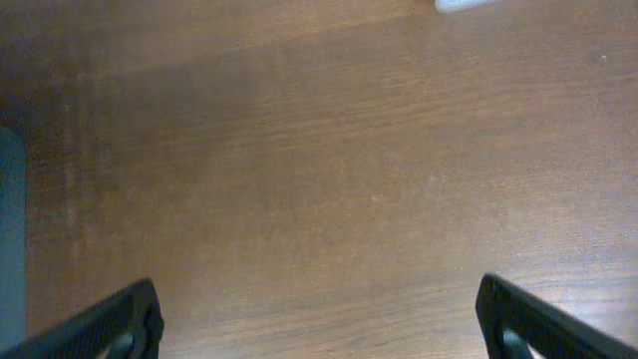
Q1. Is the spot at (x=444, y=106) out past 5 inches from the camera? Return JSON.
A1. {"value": true}

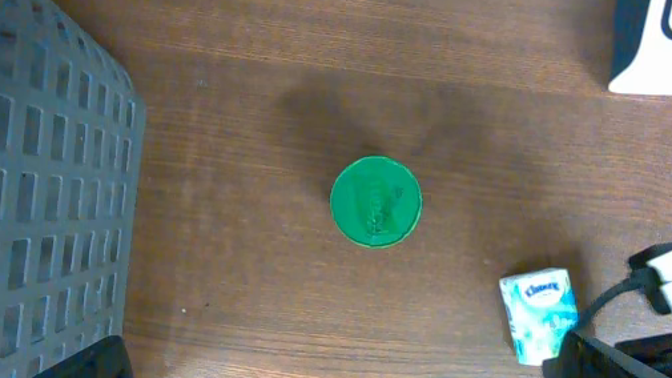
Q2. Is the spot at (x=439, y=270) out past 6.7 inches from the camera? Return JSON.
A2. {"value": true}

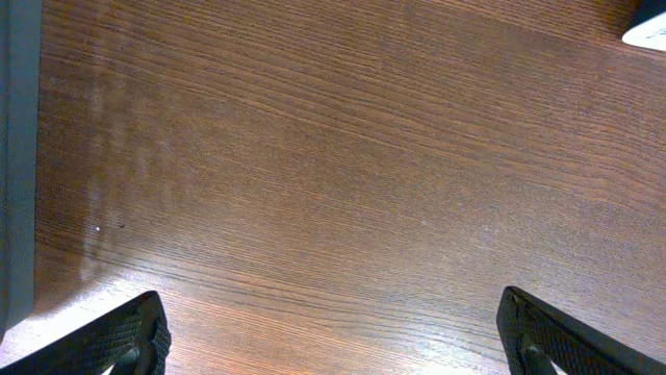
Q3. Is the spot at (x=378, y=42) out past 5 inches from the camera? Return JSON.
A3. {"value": true}

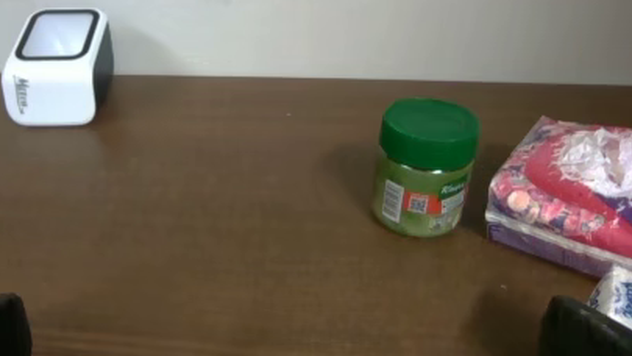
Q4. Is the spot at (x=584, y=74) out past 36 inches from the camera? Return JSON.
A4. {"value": false}

